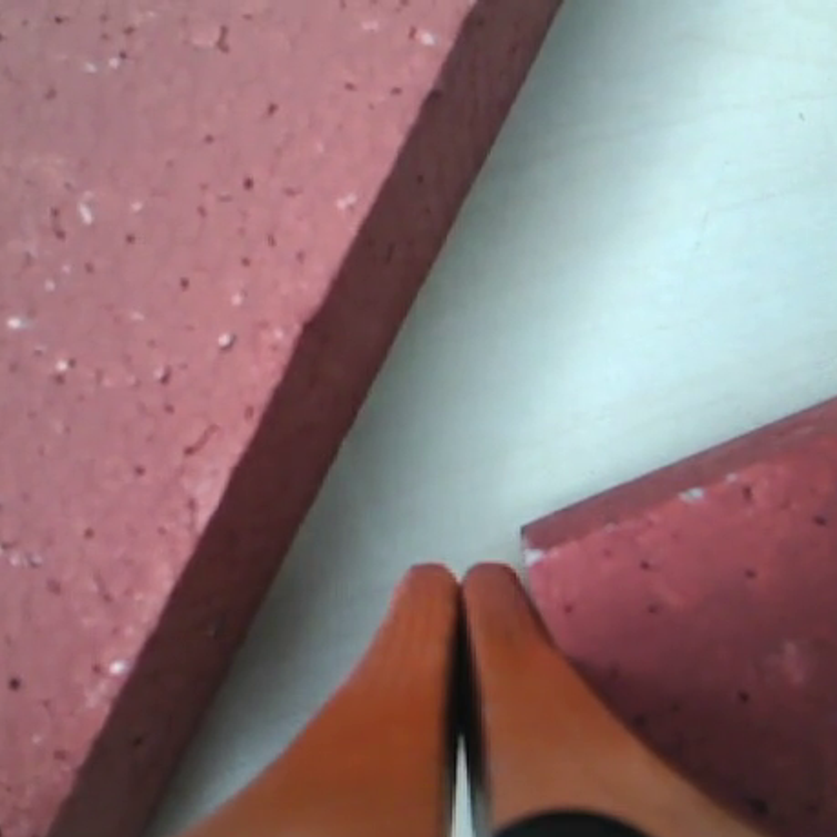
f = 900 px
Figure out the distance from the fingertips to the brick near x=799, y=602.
4.5cm
